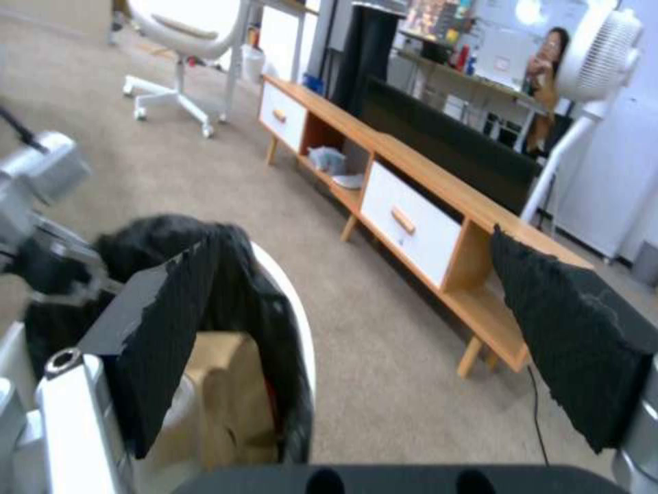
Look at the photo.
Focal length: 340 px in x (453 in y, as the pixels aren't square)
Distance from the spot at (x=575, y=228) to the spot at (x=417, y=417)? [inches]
~125.4 in
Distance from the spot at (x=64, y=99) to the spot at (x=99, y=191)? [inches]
~35.1 in
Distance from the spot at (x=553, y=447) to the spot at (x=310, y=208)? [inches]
~49.0 in
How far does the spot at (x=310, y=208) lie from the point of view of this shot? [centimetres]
~176.2 cm
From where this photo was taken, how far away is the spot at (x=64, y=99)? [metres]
~1.766 m
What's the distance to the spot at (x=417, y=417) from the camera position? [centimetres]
~93.1 cm
